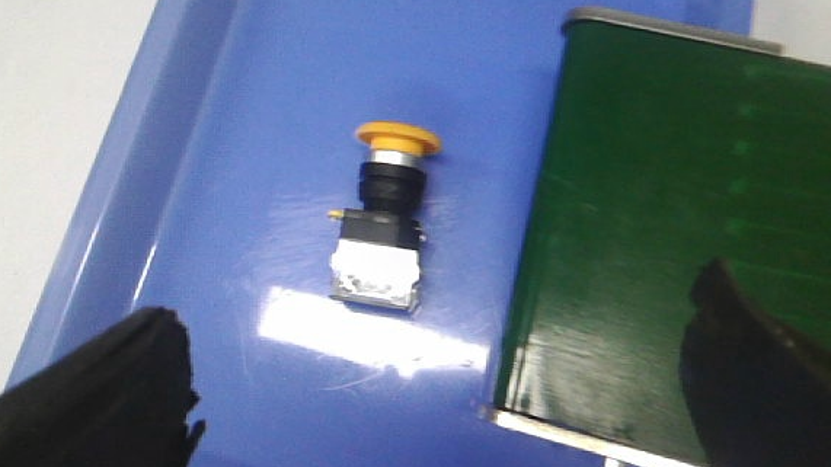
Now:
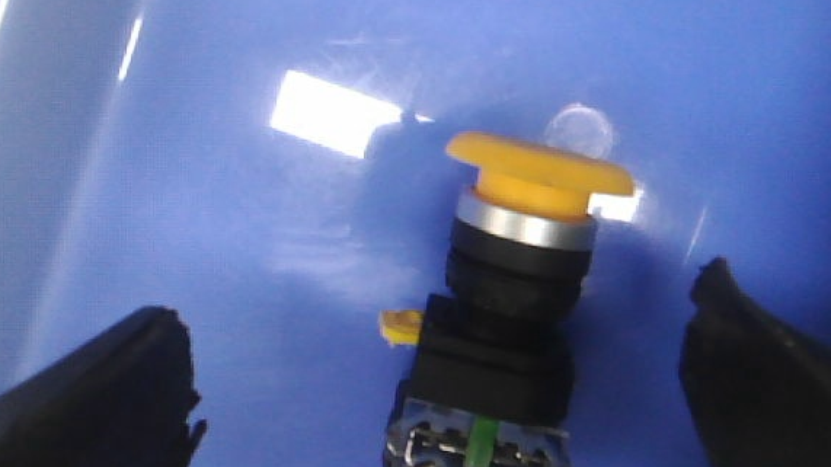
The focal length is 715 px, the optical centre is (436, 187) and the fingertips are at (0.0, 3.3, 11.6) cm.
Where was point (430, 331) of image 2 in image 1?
[349, 212]
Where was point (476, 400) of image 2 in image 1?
[372, 237]
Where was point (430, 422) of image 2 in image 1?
[350, 250]
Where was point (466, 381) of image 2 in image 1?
[366, 229]
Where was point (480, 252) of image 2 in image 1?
[371, 171]
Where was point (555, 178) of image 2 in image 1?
[403, 132]
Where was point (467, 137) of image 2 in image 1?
[367, 123]
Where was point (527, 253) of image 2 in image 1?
[393, 168]
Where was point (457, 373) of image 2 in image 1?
[362, 225]
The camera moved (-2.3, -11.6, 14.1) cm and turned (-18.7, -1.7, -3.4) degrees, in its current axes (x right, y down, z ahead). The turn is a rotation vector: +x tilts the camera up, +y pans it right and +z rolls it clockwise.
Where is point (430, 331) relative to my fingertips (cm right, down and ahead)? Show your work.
In image 1: (349, 212)
Lens distortion: small
Without the rotation = (349, 212) rotated by (18.7, 1.7, 3.4) degrees = (373, -32)
Parallax in y = -32 − 331 = -363 px
Pixels from centre = -32 − 187 = -219 px
Depth = (focal length × move down − pixels from centre × move ahead) ÷ parallax = (715 × (-11.6) − (-219) × 14.1) ÷ (-363) = (-8294 − (-3087.9)) ÷ (-363) = -5206.1 ÷ (-363) = 14.3 cm
Right of the camera = (x − centre x) × depth ÷ focal length = (430 − 436) × 14.3 ÷ 715 = -0.1 cm
Down from the camera = (y − centre y) × depth ÷ focal length = (331 − 187) × 14.3 ÷ 715 = 2.9 cm
Offset = (right, down, depth) − fingertips = (-0.1, 2.9, 14.3) − (0.0, 3.3, 11.6) = (-0.1, -0.4, 2.7) cm
Is that point where the fingertips would close? no
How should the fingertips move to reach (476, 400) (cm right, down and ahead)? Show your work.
In image 1: (372, 237)
Lens distortion: small
Without the rotation = (372, 237) rotated by (18.7, 1.7, 3.4) degrees = (396, -4)
Parallax in y = -4 − 400 = -404 px
Pixels from centre = -4 − 187 = -191 px
Depth = (focal length × move down − pixels from centre × move ahead) ÷ parallax = (715 × (-11.6) − (-191) × 14.1) ÷ (-404) = (-8294 − (-2693.1)) ÷ (-404) = -5600.9 ÷ (-404) = 13.9 cm
Right of the camera = (x − centre x) × depth ÷ focal length = (476 − 436) × 13.9 ÷ 715 = 0.8 cm
Down from the camera = (y − centre y) × depth ÷ focal length = (400 − 187) × 13.9 ÷ 715 = 4.1 cm
Offset = (right, down, depth) − fingertips = (0.8, 4.1, 13.9) − (0.0, 3.3, 11.6) = (0.8, 0.8, 2.3) cm
Is that point where the fingertips would close? no
